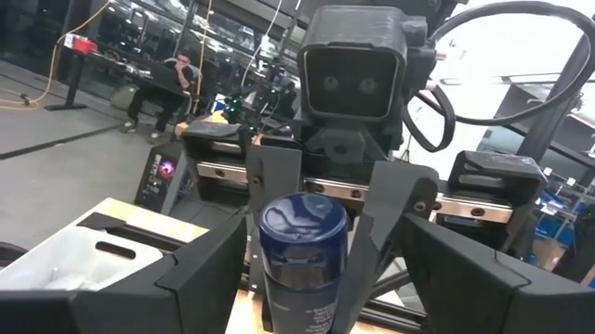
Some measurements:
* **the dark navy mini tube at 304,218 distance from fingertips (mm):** 17
